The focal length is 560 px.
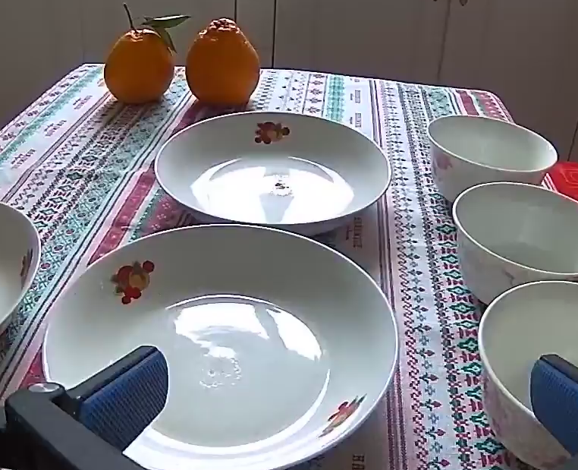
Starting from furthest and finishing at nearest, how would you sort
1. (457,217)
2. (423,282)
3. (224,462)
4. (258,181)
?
(258,181)
(423,282)
(457,217)
(224,462)

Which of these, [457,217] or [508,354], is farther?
[457,217]

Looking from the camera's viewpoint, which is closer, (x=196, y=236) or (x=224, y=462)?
(x=224, y=462)

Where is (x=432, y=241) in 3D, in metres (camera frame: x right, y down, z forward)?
(0.105, 0.005, 0.405)

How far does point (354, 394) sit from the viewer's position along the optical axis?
263 mm

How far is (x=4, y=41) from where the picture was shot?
3.970 ft

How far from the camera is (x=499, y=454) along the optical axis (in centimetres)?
25.0

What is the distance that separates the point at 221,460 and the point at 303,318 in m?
0.107

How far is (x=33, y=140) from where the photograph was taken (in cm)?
52.0

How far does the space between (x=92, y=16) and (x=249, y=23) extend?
0.369 metres

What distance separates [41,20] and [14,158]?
0.879 metres

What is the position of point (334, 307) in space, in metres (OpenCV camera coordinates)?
(0.025, 0.040, 0.316)

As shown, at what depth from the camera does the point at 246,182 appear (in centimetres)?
46.2

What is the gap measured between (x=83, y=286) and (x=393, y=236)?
221mm

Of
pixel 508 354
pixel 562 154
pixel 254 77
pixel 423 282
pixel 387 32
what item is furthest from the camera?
pixel 562 154

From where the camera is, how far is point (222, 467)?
0.229 m

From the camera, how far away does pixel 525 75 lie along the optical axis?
1.196m

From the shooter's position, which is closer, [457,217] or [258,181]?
[457,217]

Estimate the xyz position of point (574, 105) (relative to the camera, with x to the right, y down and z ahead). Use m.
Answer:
(0.687, -0.317, 1.222)

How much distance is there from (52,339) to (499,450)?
0.755 ft

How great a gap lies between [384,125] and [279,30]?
705mm

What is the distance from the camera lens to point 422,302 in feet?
1.143

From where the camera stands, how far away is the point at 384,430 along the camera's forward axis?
26.6cm
